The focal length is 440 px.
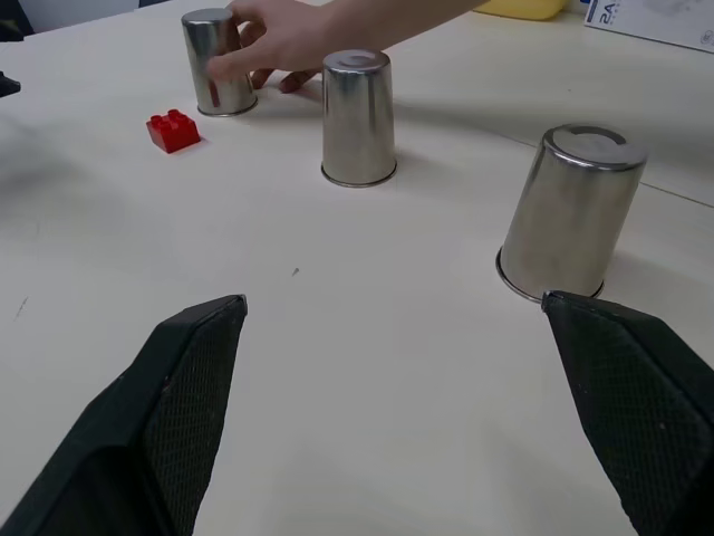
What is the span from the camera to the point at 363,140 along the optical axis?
0.296m

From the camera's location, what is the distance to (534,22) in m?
0.590

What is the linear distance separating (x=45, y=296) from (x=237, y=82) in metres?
0.248

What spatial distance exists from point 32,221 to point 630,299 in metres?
0.369

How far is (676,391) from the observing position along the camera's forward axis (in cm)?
6.2

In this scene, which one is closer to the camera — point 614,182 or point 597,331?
point 597,331

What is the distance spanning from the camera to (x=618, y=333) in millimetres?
75

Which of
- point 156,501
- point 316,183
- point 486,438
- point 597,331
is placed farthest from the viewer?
point 316,183

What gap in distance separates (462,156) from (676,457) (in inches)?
11.81

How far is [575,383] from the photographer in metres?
0.090

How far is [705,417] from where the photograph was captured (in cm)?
5.8

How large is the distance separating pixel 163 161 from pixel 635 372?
354 mm

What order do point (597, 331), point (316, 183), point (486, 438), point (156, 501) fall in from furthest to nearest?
point (316, 183) → point (486, 438) → point (597, 331) → point (156, 501)

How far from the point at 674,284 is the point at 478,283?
104mm

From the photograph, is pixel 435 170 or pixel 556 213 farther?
pixel 435 170

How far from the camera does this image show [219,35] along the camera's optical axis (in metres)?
0.367

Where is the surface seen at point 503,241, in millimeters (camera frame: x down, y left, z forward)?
(-16, -92, 266)

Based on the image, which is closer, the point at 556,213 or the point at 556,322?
the point at 556,322

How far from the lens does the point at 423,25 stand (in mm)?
327

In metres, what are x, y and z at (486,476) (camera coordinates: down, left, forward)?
(0.070, -0.046, 0.147)

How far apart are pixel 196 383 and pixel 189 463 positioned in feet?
0.041

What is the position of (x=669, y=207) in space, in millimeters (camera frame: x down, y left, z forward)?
(-39, -205, 280)

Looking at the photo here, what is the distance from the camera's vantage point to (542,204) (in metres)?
0.209
